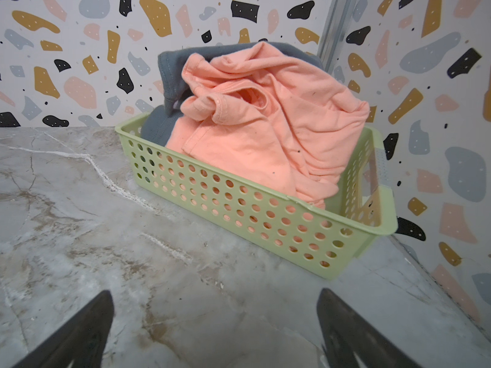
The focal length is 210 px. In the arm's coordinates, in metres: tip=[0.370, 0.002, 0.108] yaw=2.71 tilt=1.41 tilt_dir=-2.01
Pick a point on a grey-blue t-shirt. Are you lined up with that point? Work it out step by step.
Grey-blue t-shirt: at (174, 63)
Going straight down, the gripper lands at: (207, 367)
Offset right in the image ≈ -0.042 m
Offset up in the image ≈ 0.187 m
Image right, in the arm's axes = (cos(yaw), sin(yaw)) = (cos(2.71), sin(2.71)) = (-0.908, 0.418)
Image up, in the arm's axes = (-sin(yaw), cos(yaw)) = (-0.418, -0.908)
Move = offset right * image right + offset up * image up = -0.042 * (-0.908, 0.418) + 0.187 * (-0.418, -0.908) = (-0.040, -0.187) m
Target = tip + move = (0.370, 0.002) + (-0.040, -0.187) = (0.330, -0.185) m
Length of the move = sqrt((-0.040)^2 + (-0.187)^2) = 0.191 m
Lined up (within 0.02 m)? 0.191 >= 0.02, so no
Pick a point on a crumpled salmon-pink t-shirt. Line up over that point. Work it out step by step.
Crumpled salmon-pink t-shirt: at (260, 127)
Going straight down, the gripper lands at: (207, 367)
Offset right in the image ≈ 0.045 m
Offset up in the image ≈ 0.142 m
Image right, in the arm's axes = (cos(yaw), sin(yaw)) = (cos(2.71), sin(2.71)) = (-0.908, 0.418)
Image up, in the arm's axes = (-sin(yaw), cos(yaw)) = (-0.418, -0.908)
Move = offset right * image right + offset up * image up = 0.045 * (-0.908, 0.418) + 0.142 * (-0.418, -0.908) = (-0.100, -0.110) m
Target = tip + move = (0.370, 0.002) + (-0.100, -0.110) = (0.270, -0.108) m
Length of the move = sqrt((-0.100)^2 + (-0.110)^2) = 0.149 m
Lined up already (within 0.02 m)? 0.149 >= 0.02, so no
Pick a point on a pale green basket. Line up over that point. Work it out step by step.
Pale green basket: at (244, 216)
Going straight down, the gripper lands at: (207, 367)
Offset right in the image ≈ 0.035 m
Offset up in the image ≈ 0.104 m
Image right, in the arm's axes = (cos(yaw), sin(yaw)) = (cos(2.71), sin(2.71)) = (-0.908, 0.418)
Image up, in the arm's axes = (-sin(yaw), cos(yaw)) = (-0.418, -0.908)
Move = offset right * image right + offset up * image up = 0.035 * (-0.908, 0.418) + 0.104 * (-0.418, -0.908) = (-0.075, -0.080) m
Target = tip + move = (0.370, 0.002) + (-0.075, -0.080) = (0.295, -0.078) m
Length of the move = sqrt((-0.075)^2 + (-0.080)^2) = 0.110 m
Lined up already (within 0.02 m)? 0.110 >= 0.02, so no
